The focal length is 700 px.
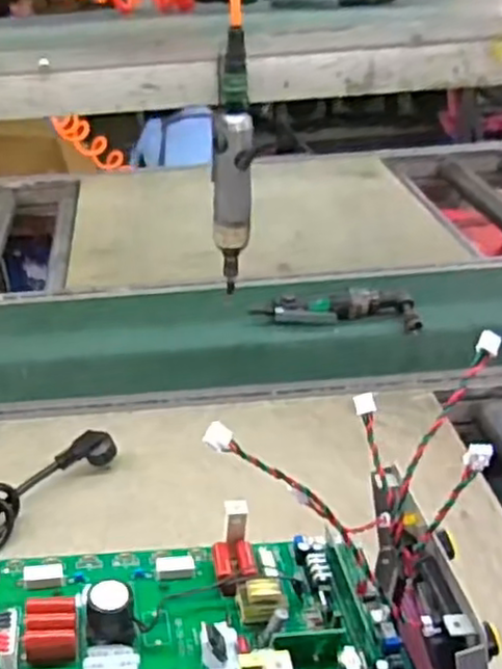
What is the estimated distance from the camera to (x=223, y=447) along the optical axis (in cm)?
32.0

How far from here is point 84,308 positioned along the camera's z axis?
113.9 centimetres

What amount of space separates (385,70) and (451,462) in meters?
0.41

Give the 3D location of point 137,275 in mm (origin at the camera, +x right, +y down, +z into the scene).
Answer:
(-203, -96, 1247)

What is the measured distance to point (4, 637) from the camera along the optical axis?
335 millimetres

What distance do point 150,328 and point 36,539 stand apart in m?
0.46

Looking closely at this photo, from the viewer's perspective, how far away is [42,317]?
43.35 inches

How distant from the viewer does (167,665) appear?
0.35 m

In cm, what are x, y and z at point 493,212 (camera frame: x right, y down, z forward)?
(50.7, -24.3, 165.3)

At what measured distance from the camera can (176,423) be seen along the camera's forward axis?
864 mm

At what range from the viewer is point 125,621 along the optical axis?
1.168ft

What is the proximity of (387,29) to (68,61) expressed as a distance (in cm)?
31.5

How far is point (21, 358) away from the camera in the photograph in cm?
99.2

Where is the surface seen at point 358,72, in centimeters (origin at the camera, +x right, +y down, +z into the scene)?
(10.1, -25.3, 78.1)

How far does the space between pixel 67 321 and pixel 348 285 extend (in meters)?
0.43

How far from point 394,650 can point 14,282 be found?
2.64m

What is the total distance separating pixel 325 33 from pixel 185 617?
0.60 metres

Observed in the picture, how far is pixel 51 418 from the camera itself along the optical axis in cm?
88.4
